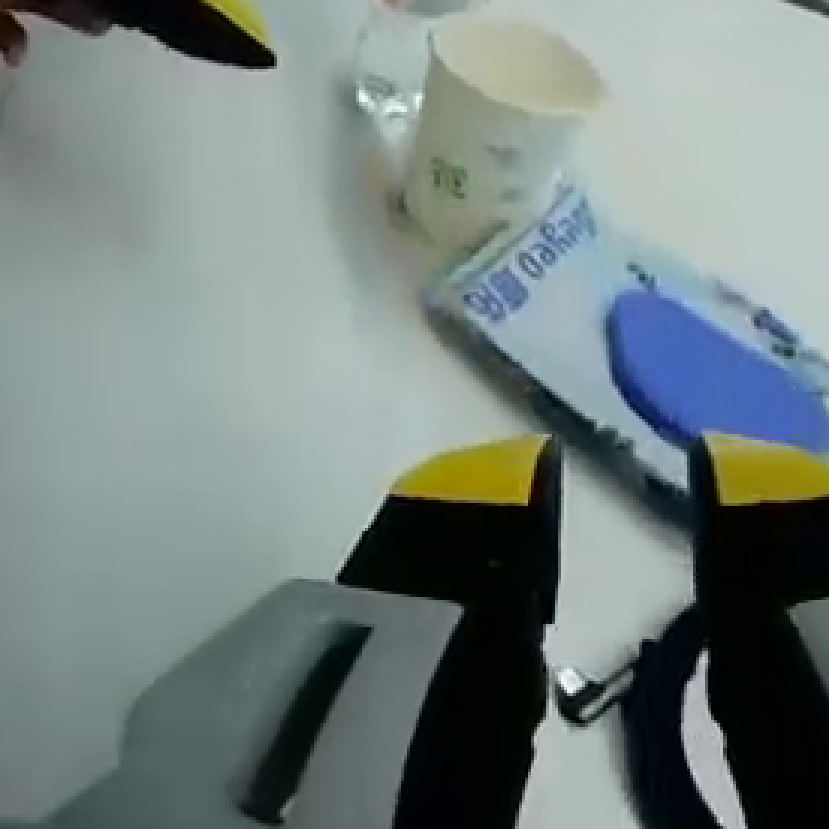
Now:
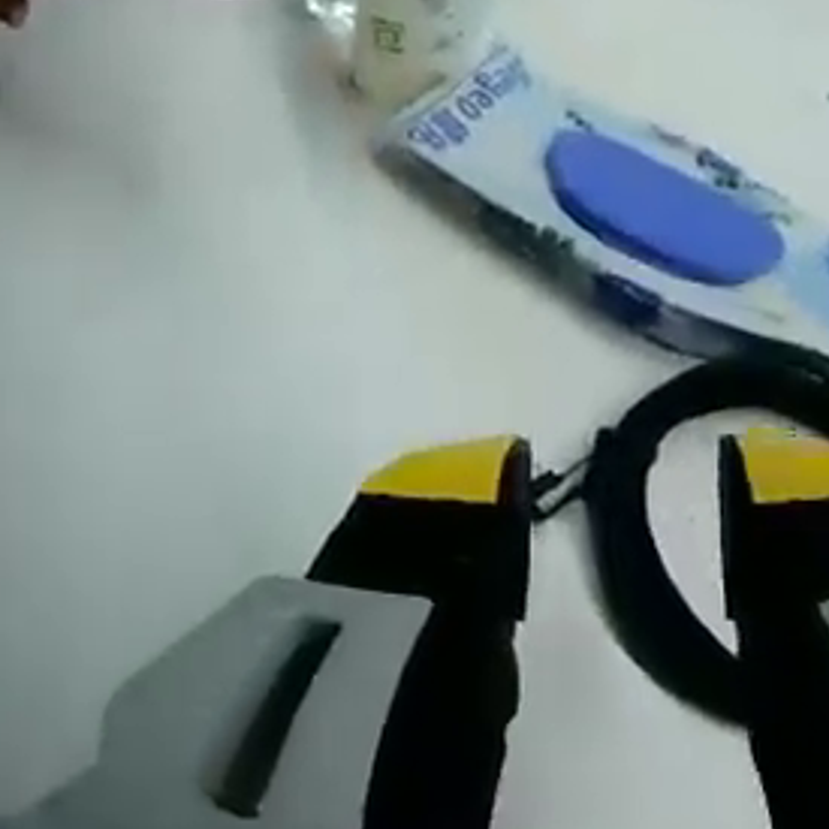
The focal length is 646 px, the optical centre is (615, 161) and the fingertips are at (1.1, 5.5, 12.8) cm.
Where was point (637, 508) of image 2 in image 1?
[673, 724]
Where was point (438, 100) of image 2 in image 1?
[499, 256]
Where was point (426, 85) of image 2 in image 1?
[487, 233]
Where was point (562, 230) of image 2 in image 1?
[620, 427]
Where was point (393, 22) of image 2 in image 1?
[456, 166]
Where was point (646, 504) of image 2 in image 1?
[682, 720]
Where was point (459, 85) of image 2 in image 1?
[522, 238]
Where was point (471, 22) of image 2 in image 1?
[543, 173]
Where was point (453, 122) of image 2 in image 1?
[513, 283]
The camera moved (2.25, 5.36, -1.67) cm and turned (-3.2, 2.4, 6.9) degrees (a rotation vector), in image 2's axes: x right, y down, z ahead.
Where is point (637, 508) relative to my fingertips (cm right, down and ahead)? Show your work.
Match in image 1: (673, 724)
Lens distortion: too large to triangulate
Depth ~ 15.0 cm
Right of the camera ~ 0.6 cm
Down from the camera ~ 9.0 cm
Offset = (right, down, depth) - fingertips = (0.6, 9.0, 15.0) - (1.1, 5.5, 12.8) = (-0.5, 3.5, 2.2) cm
If I closed now, would that point be between the fingertips? no
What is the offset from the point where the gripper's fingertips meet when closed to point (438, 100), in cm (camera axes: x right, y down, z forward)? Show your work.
Match in image 1: (499, 256)
Lens distortion: small
With the camera's turn undone = (499, 256) rotated by (3.2, -2.4, -6.9) degrees = (482, 235)
Parallax in y = 235 - 100 = 135 px
Pixels from centre = 235 - 161 = 74 px
Depth = (focal length * move down - pixels from centre * move ahead) / parallax = (646 * 5.36 - 74 * (-1.67)) / 135 = (3462.56 - (-123.58)) / 135 = 3586.14 / 135 = 26.6 cm
Right of the camera ~ -7.5 cm
Down from the camera ~ -2.6 cm
Offset = (right, down, depth) - fingertips = (-7.5, -2.6, 26.6) - (1.1, 5.5, 12.8) = (-8.6, -8.1, 13.8) cm
If I closed now, would that point be between the fingertips? no
